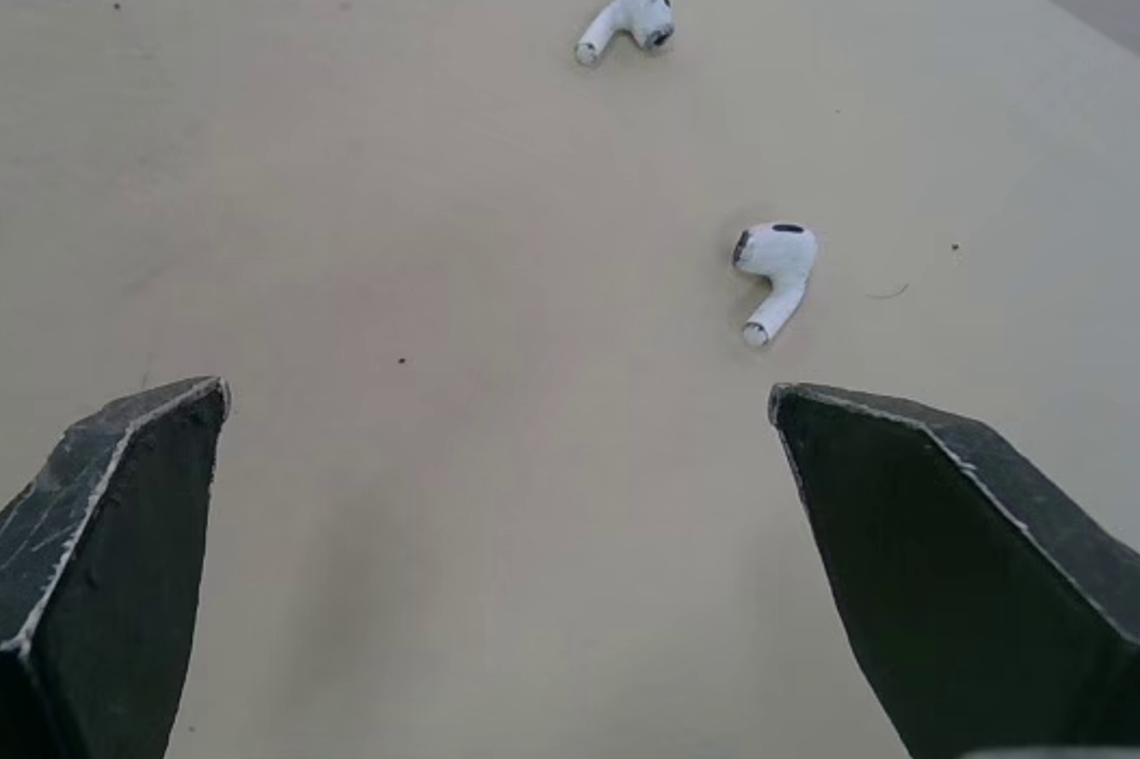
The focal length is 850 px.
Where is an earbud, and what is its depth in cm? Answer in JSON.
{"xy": [775, 251], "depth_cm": 18.0}
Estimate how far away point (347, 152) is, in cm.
18.0
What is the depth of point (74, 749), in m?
0.06
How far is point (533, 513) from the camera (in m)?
0.14
